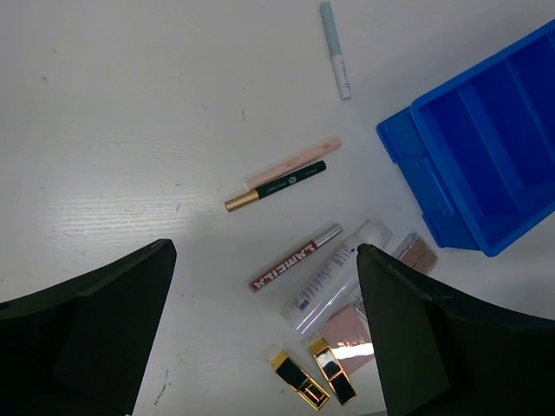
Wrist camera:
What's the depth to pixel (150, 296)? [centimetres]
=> 12.4cm
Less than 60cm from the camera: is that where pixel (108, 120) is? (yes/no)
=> yes
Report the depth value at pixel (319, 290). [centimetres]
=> 38.1cm
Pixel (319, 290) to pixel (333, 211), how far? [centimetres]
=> 10.2cm
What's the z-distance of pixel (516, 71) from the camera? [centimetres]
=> 48.0cm
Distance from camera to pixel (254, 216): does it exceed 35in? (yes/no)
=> no
